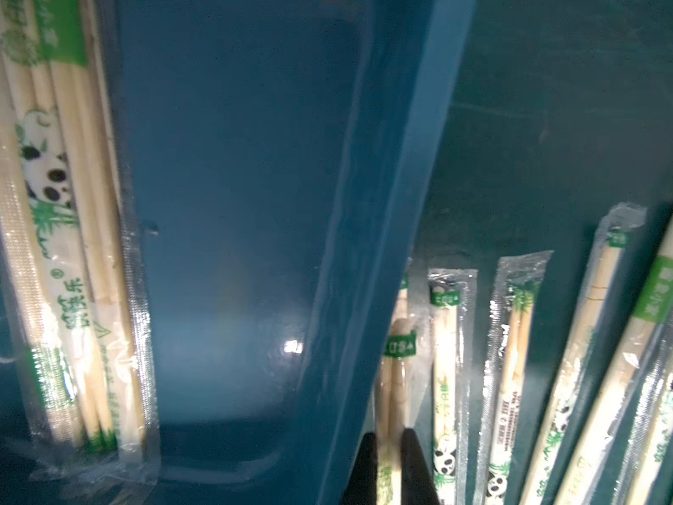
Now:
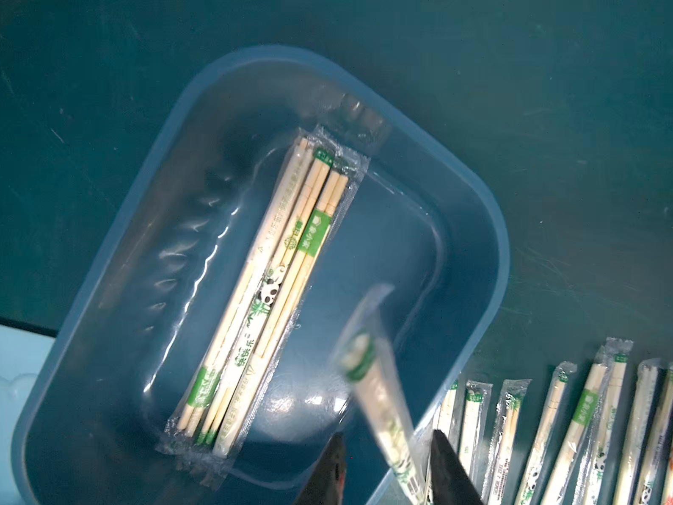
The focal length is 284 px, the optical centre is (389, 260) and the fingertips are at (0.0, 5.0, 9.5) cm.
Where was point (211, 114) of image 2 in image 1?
out of view
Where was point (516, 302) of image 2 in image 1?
[509, 90]
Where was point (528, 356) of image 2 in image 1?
[544, 210]
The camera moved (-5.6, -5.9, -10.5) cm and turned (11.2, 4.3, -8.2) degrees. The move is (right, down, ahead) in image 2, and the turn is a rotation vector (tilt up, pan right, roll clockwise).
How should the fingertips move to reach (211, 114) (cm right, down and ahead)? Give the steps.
Same point in image 1: out of view, so can't triangulate
Depth: about 12.8 cm
Right of the camera: about -8.0 cm
Down from the camera: about -6.2 cm
From the fingertips = (right, down, depth) - fingertips = (-8.0, -6.2, 12.8) - (0.0, 5.0, 9.5) = (-8.0, -11.2, 3.3) cm
If I closed now, would that point be between the fingertips? no
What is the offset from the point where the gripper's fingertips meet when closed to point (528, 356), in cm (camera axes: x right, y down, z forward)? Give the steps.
Same point in image 1: (544, 210)
Lens distortion: small, but non-square pixels can throw off triangulation
Depth: about 22.4 cm
Right of the camera: about 10.9 cm
Down from the camera: about 7.1 cm
From the fingertips = (right, down, depth) - fingertips = (10.9, 7.1, 22.4) - (0.0, 5.0, 9.5) = (10.9, 2.1, 12.9) cm
If I closed now, would that point be between the fingertips? no
